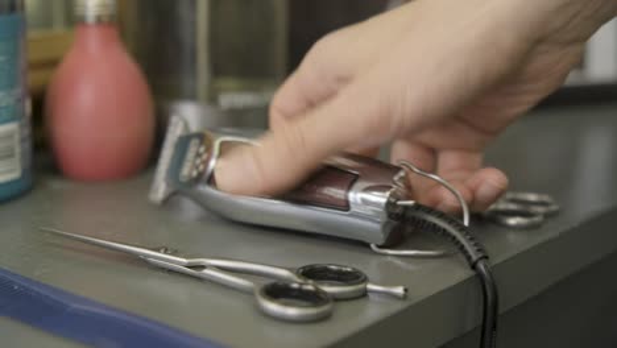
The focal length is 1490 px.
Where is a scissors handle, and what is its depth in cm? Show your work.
Position in the image: (313, 274)
Edges: (191, 259), (405, 290)
Span in pixels = sqrt((405 - 191)**2 + (290 - 259)**2) = 216 px
Real span ~ 9.0 cm
Distance from the camera = focal length * real span / span in pixels = 1490 * 9.0 / 216 = 62.1 cm
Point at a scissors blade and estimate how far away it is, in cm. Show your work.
Position in the image: (119, 247)
Edges: (40, 228), (186, 262)
Span in pixels = sqrt((186 - 40)**2 + (262 - 228)**2) = 150 px
Real span ~ 6.5 cm
Distance from the camera = focal length * real span / span in pixels = 1490 * 6.5 / 150 = 64.6 cm
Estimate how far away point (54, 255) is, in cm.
66.3
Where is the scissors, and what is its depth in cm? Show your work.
Position in the image: (270, 297)
Edges: (41, 228), (402, 297)
Span in pixels = sqrt((402 - 41)**2 + (297 - 228)**2) = 368 px
Real span ~ 14.9 cm
Distance from the camera = focal length * real span / span in pixels = 1490 * 14.9 / 368 = 60.3 cm
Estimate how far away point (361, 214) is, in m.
0.667
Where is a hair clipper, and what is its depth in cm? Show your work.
Position in the image: (301, 208)
Edges: (158, 164), (440, 253)
Span in pixels = sqrt((440 - 158)**2 + (253 - 164)**2) = 296 px
Real span ~ 13.5 cm
Distance from the camera = focal length * real span / span in pixels = 1490 * 13.5 / 296 = 68.0 cm
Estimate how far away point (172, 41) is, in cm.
90.2
